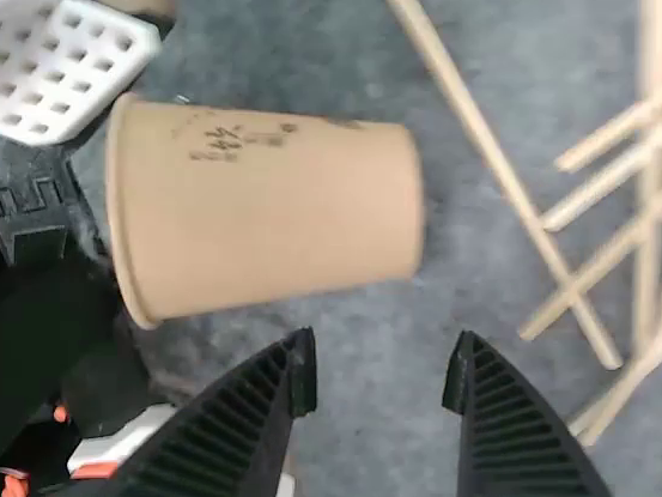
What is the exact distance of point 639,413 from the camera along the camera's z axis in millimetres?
246

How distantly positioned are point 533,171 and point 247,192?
11.9 cm

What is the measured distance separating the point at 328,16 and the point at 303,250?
88 mm

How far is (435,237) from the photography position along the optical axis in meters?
0.22

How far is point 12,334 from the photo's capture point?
0.18 m

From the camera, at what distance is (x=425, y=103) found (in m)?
0.20

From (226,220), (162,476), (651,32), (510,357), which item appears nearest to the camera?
(162,476)

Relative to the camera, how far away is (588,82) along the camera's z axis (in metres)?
0.20

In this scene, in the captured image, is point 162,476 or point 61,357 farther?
point 61,357

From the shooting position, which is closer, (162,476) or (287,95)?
(162,476)

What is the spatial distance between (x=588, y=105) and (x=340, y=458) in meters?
0.19

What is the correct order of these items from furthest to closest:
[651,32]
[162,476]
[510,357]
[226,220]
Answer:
[510,357] → [651,32] → [226,220] → [162,476]

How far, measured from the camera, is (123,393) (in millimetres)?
240

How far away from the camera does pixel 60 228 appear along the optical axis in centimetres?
21.8

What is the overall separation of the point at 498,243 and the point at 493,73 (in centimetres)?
6.7

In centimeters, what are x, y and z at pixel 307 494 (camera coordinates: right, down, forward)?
(-1.2, 12.1, 26.4)

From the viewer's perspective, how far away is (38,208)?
0.22 m

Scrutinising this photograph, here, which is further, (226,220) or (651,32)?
(651,32)

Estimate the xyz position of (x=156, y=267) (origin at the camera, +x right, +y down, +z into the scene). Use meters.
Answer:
(-0.048, 0.005, 0.152)

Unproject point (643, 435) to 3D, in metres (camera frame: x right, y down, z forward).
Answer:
(0.150, 0.089, 0.250)

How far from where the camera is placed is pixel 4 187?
0.21 metres

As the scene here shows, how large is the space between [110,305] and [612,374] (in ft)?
0.73

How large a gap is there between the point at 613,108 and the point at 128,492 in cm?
20.3
